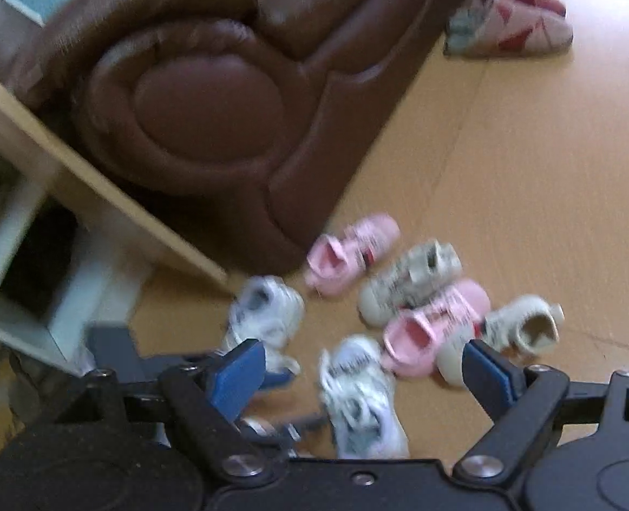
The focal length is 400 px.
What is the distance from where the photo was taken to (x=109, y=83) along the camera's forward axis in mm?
341

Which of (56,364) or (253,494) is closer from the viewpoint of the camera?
(253,494)

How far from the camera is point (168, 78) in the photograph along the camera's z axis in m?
0.380

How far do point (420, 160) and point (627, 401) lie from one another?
1.953 feet

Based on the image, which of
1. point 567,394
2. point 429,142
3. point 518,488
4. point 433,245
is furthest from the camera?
point 429,142

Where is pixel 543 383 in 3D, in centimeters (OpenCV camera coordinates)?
(5.1, 2.9, 7.8)

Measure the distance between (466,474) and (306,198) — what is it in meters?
0.523

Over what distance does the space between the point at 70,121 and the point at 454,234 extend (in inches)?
19.88

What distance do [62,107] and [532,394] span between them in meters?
0.453

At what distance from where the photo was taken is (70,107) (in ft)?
1.135

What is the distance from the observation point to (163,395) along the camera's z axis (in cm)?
8.4

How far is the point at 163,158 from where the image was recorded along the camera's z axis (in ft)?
1.342

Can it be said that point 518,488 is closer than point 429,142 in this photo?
Yes

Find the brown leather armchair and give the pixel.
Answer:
(210, 83)

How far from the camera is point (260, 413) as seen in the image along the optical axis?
509 mm

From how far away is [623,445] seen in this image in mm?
48

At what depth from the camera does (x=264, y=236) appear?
52.3cm

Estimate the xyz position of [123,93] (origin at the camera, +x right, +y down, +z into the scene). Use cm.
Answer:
(-20.1, -16.4, 35.6)
